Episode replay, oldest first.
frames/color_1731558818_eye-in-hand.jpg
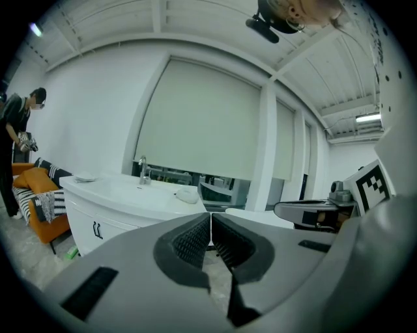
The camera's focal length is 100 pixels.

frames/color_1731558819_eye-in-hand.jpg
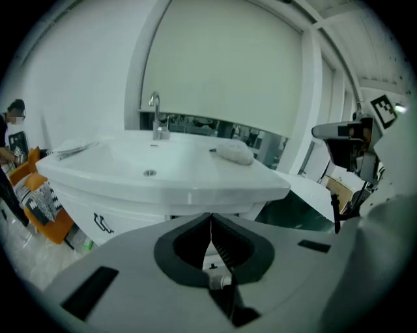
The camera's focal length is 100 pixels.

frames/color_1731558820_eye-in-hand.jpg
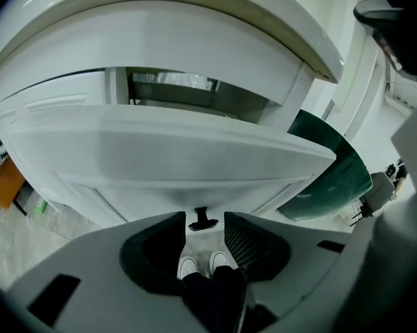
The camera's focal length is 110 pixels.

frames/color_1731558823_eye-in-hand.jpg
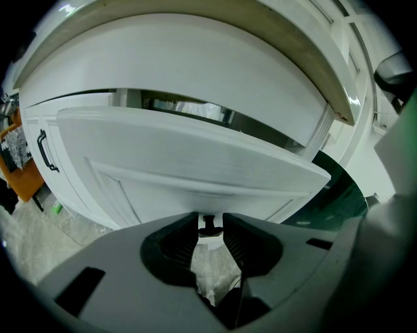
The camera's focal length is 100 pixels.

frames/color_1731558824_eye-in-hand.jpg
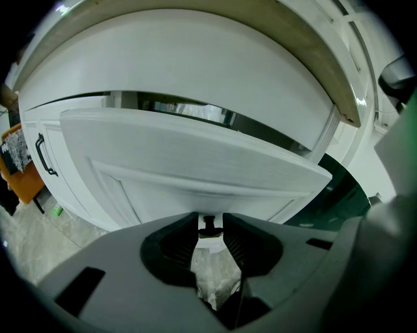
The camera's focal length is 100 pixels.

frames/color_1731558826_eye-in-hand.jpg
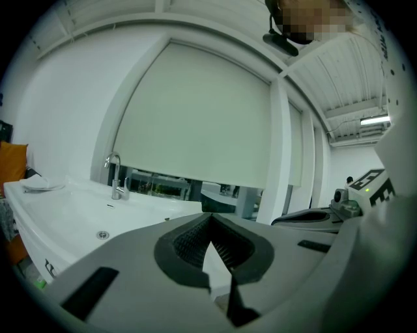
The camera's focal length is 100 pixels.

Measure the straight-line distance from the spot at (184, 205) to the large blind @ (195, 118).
Somewhere around 0.70 m.
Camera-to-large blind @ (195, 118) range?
Its depth is about 0.79 m.
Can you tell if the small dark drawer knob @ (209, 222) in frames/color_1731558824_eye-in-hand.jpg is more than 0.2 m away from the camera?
Nope.
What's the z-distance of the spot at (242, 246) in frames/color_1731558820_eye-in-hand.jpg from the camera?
I'd say 0.07 m.
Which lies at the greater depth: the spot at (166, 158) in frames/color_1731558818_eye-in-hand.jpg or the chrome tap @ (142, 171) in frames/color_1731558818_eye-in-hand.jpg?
The more distant is the spot at (166, 158) in frames/color_1731558818_eye-in-hand.jpg.
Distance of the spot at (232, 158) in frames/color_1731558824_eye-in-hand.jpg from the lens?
Looks like 0.07 m.
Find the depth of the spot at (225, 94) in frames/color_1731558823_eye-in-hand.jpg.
Roughly 0.09 m from the viewpoint.
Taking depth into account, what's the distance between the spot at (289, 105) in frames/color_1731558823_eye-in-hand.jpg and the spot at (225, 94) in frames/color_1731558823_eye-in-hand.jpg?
Approximately 0.08 m.
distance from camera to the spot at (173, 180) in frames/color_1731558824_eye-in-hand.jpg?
It's 0.08 m away.
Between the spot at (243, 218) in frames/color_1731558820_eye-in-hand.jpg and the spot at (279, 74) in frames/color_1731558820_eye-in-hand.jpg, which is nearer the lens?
The spot at (243, 218) in frames/color_1731558820_eye-in-hand.jpg sits closer.
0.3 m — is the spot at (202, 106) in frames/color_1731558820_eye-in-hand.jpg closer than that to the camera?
Nope.
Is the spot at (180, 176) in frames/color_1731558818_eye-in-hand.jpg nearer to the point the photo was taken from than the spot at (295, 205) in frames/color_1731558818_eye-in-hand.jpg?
Nope.
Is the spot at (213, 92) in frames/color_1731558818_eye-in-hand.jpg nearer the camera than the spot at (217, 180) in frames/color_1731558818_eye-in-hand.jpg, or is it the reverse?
The closer one is the spot at (213, 92) in frames/color_1731558818_eye-in-hand.jpg.
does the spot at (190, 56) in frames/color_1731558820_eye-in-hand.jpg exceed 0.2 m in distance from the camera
Nope.
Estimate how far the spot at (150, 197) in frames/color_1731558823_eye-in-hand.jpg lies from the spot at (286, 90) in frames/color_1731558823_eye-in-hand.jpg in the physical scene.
About 0.19 m.
